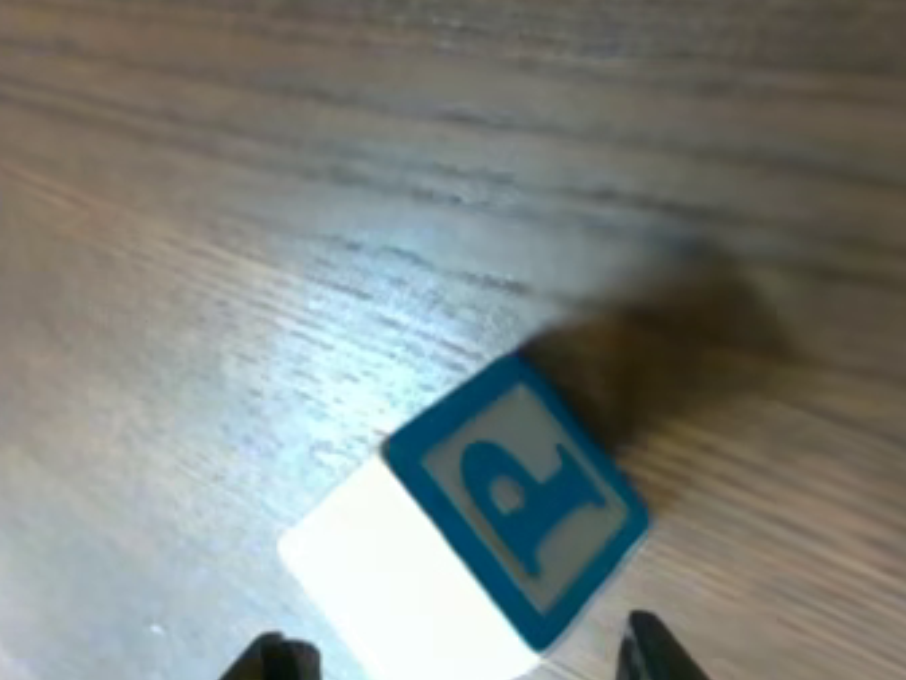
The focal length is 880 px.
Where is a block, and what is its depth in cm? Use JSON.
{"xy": [466, 541], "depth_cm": 9.6}
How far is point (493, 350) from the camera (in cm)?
11.9
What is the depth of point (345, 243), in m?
0.128
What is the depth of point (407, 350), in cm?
12.9
